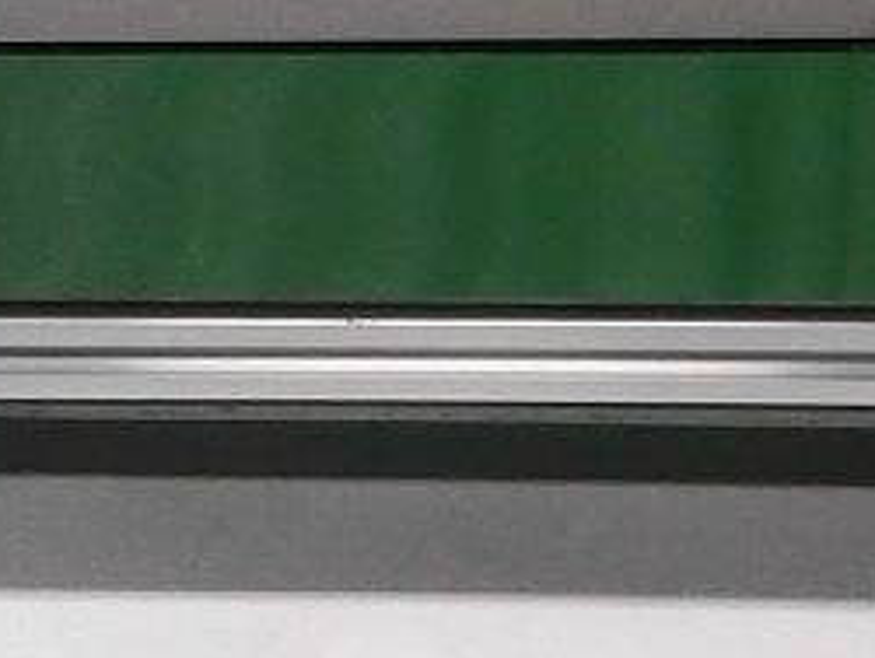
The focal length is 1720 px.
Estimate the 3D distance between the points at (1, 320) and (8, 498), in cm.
7.0
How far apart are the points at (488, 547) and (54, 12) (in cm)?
39.7
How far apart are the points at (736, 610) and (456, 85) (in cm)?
17.4
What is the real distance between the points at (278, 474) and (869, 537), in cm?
14.4
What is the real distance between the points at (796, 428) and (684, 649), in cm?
8.5
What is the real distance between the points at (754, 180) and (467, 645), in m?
0.128
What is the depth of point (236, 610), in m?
0.374
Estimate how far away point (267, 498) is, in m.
0.414
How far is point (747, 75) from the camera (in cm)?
47.5
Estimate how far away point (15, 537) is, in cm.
40.1
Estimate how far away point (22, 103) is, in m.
0.465
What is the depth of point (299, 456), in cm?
42.9
